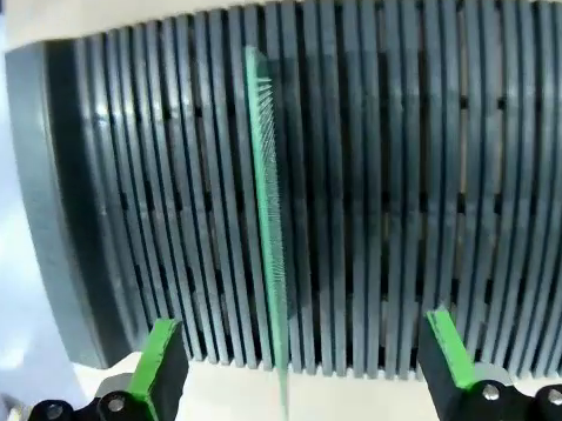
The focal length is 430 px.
| direct distance the spot at pixel (22, 41)–the black ribbed plastic rack @ (494, 152) | 26.8 centimetres |
| viewer distance to the black ribbed plastic rack @ (494, 152) | 15.4 centimetres |
| sensor-to-spot at pixel (209, 94) distance | 17.6 centimetres |
| sensor-to-spot at pixel (221, 361) distance | 22.1 centimetres |
| further back: the spot at pixel (159, 341) or the spot at pixel (263, 291) | the spot at pixel (263, 291) |
| estimated 3D distance, the spot at pixel (504, 121) to the spot at pixel (209, 94) | 12.3 centimetres |
| depth reading for the spot at pixel (529, 133) | 14.8 centimetres |
| the spot at pixel (22, 41) distance to camera | 21.8 centimetres |
